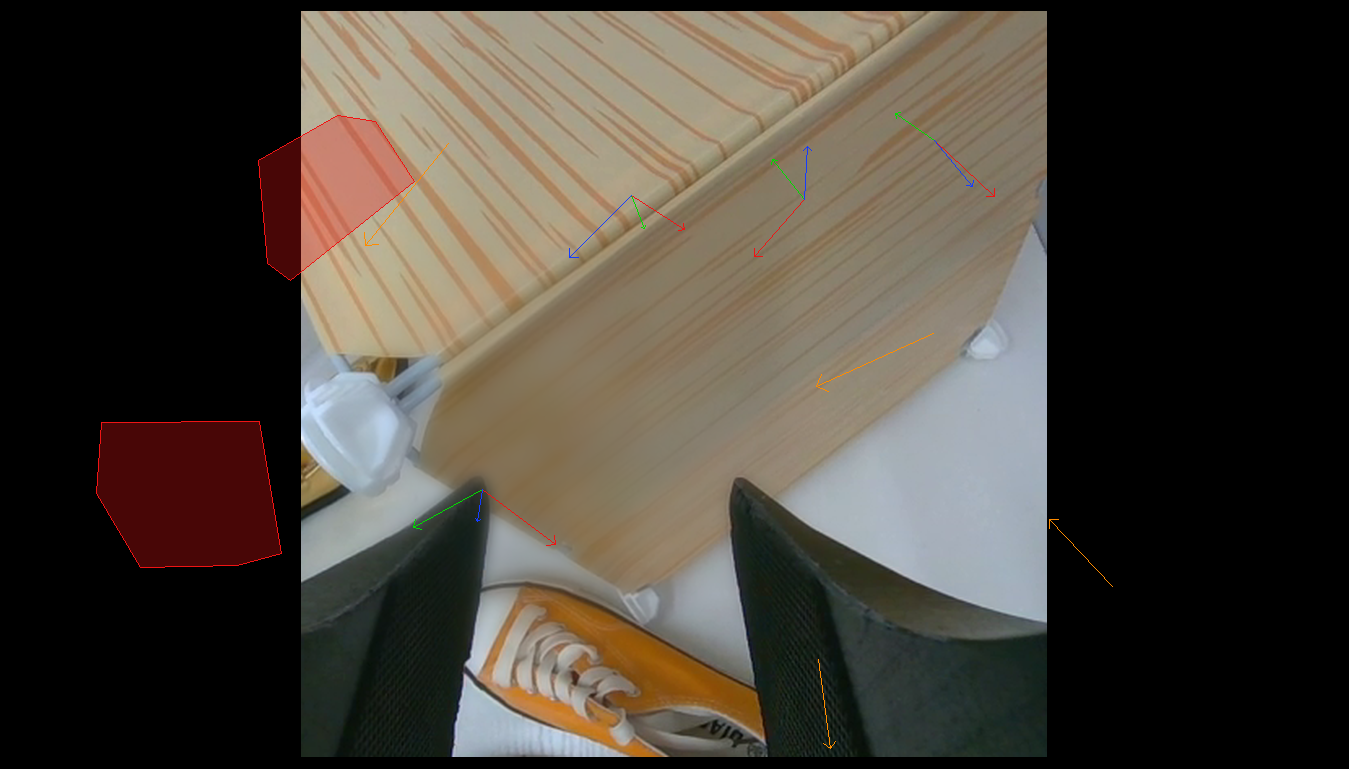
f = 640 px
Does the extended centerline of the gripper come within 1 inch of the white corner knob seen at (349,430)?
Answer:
No
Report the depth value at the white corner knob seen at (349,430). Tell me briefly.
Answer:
Roughly 6.2 inches from the viewpoint.
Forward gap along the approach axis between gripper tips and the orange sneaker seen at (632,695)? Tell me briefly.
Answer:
About 1.1 inches along the axis.
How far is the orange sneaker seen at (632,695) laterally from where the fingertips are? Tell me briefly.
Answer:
Best guess: 0.5 inches right.
